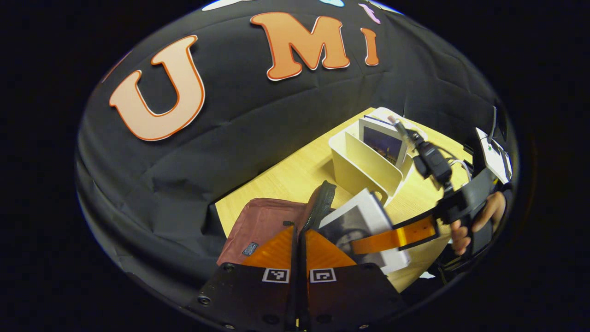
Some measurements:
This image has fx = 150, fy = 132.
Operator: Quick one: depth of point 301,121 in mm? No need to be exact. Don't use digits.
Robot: five hundred fifty-four millimetres
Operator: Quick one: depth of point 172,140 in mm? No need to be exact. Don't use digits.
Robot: three hundred fifteen millimetres
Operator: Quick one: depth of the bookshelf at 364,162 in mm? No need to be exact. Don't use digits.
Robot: four hundred forty-nine millimetres
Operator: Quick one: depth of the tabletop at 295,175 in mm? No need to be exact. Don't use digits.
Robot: six hundred five millimetres
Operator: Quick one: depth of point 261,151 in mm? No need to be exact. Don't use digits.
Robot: five hundred forty-nine millimetres
